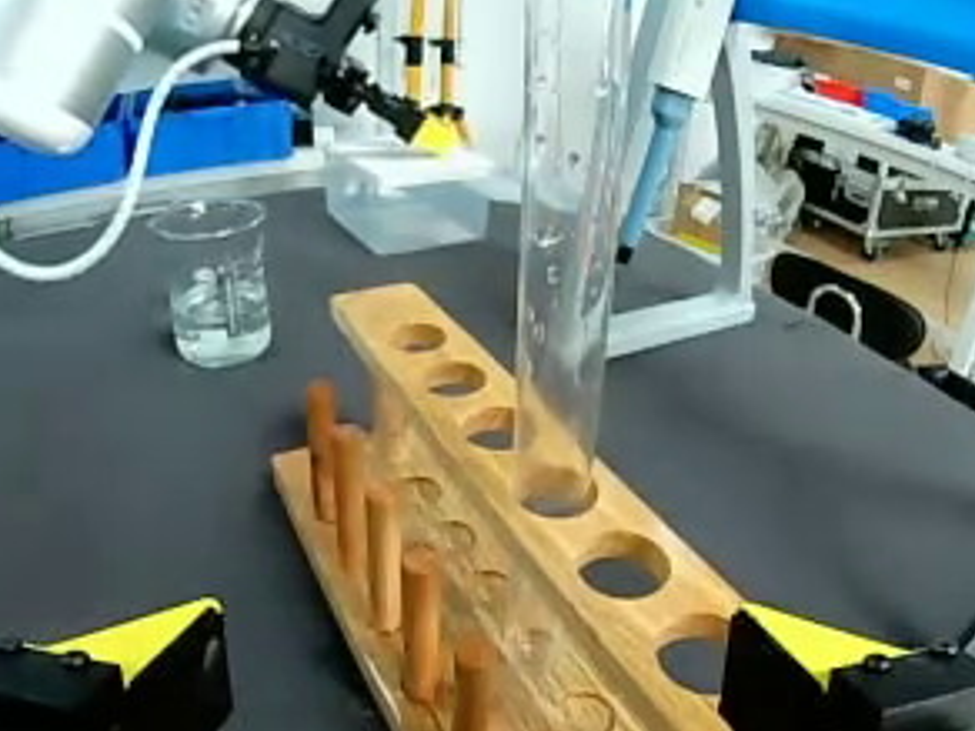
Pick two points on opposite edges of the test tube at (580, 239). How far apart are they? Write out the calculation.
Real size: about 2.0 cm
Opposite edges: (521, 238), (615, 241)
Size in pixels = sqrt((615 - 521)^2 + (241 - 238)^2) = 94 px
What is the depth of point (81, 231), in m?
0.582
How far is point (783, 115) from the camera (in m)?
1.827
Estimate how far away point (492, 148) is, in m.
2.634
